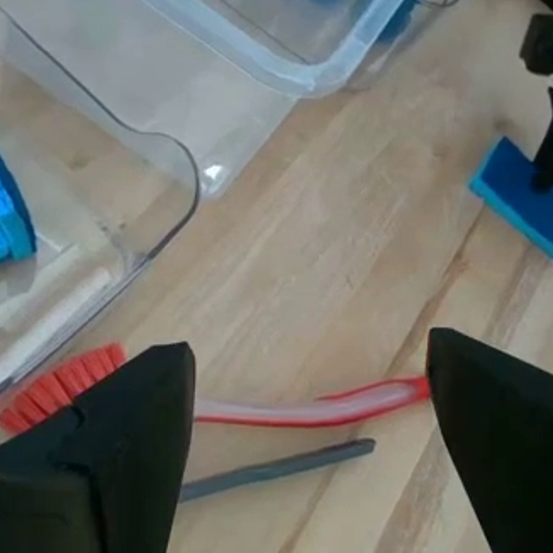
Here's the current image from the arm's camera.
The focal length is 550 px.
**Are both of these false from the camera's view: 'the lone sponge is left of the gripper' and 'the gripper is right of the lone sponge'?**
yes

**Would shoving the lone sponge rightward bring it closer to the middle of the picture?**
no

